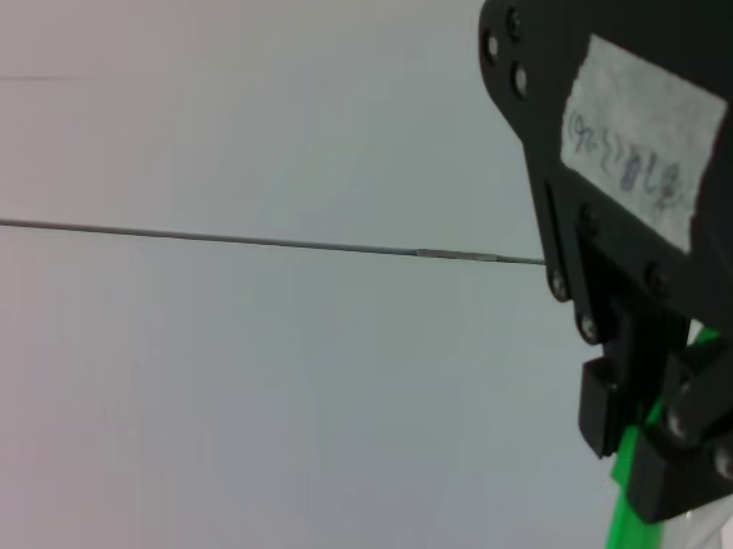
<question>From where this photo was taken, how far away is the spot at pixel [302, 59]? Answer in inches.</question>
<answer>17.8 inches.</answer>
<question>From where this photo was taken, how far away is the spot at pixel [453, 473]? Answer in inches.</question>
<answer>15.4 inches.</answer>
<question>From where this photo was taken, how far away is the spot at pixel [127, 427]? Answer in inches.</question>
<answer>15.5 inches.</answer>
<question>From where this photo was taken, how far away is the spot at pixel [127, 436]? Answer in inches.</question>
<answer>15.5 inches.</answer>
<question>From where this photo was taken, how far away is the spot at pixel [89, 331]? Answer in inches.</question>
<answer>16.1 inches.</answer>
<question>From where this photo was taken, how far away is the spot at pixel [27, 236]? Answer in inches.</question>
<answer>16.6 inches.</answer>
